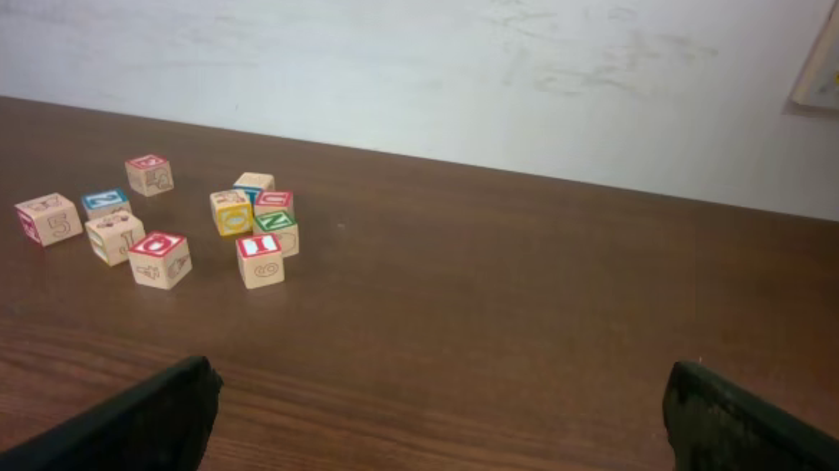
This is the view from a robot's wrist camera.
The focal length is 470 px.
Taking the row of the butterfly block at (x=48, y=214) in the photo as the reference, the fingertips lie below it.
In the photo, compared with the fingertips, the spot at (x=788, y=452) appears lower.
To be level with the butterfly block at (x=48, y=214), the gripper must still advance 11 in.
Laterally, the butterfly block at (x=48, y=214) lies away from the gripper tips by 13 in to the left.
